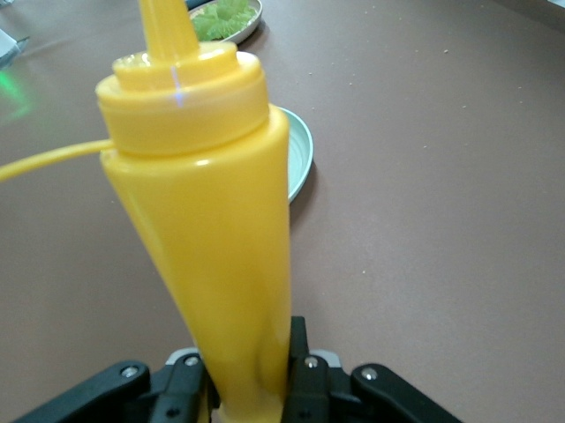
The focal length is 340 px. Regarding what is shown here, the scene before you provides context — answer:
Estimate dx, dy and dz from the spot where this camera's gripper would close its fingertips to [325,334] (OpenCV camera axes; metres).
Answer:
(0.041, 0.030, 0.087)

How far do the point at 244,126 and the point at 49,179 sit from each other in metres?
0.53

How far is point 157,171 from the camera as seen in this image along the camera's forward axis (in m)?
0.06

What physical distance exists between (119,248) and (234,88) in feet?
1.14

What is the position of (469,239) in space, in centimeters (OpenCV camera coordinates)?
(14.5, 2.1, 26.6)

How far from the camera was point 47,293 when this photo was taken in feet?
1.14

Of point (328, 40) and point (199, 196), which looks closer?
point (199, 196)

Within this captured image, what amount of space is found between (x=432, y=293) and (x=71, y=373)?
11.82 inches

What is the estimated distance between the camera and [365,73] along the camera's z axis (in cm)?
43.9

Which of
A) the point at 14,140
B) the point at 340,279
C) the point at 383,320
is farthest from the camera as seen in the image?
the point at 14,140

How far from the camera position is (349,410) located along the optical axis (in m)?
0.10

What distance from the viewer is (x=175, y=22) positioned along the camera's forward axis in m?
0.06

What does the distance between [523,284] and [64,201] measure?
50.0cm

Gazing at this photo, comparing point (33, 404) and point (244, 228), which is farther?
point (33, 404)

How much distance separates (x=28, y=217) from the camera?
0.44 metres

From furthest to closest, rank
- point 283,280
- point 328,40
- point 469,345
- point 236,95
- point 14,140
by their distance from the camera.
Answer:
point 14,140 > point 328,40 > point 469,345 > point 283,280 > point 236,95

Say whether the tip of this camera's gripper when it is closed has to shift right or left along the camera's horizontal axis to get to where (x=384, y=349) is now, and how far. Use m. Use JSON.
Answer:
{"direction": "right", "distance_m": 0.079}

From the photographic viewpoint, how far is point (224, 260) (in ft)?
0.24

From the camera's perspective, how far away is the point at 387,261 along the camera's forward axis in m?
0.27

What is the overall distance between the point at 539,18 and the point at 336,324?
0.45m

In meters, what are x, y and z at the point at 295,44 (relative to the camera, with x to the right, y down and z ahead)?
(0.017, -0.265, 0.535)

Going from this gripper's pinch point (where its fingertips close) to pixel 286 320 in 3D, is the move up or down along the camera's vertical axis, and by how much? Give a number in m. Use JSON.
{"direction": "up", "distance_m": 0.026}

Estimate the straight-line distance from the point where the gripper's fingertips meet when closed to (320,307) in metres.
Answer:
0.11

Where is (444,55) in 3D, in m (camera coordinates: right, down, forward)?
(0.198, -0.196, 0.420)

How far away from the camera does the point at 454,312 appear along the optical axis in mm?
237

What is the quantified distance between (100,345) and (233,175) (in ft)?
0.99

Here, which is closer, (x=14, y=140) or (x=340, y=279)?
(x=340, y=279)
